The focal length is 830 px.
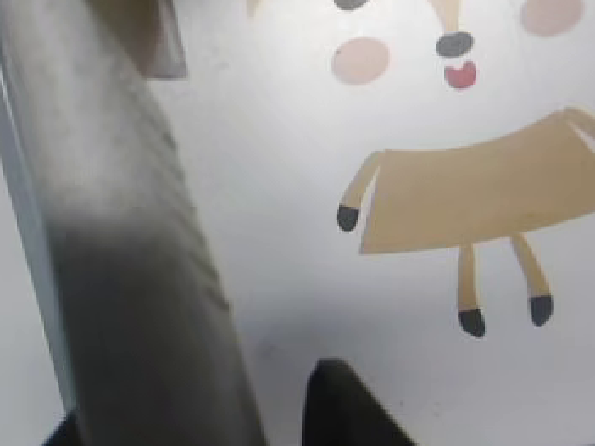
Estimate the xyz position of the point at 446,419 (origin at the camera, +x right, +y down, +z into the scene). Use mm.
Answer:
(36, 48, 206)

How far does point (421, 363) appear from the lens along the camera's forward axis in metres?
0.205

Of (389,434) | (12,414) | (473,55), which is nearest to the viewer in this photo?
(389,434)

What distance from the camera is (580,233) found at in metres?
0.200

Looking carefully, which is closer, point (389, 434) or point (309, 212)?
point (389, 434)

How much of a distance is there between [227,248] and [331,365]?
3.69 inches

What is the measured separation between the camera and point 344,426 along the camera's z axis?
0.097 metres

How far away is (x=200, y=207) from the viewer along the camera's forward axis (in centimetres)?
20.6

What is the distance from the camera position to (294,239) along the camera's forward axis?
20.5cm

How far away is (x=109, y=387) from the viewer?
0.083 meters

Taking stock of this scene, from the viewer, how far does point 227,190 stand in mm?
205

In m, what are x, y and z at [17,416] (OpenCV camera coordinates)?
(-0.076, 0.052, 0.219)

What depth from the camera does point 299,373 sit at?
0.208m

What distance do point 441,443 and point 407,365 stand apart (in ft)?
0.070

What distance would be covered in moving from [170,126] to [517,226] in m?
0.087

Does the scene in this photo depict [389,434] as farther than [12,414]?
No

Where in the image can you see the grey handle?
(117, 189)
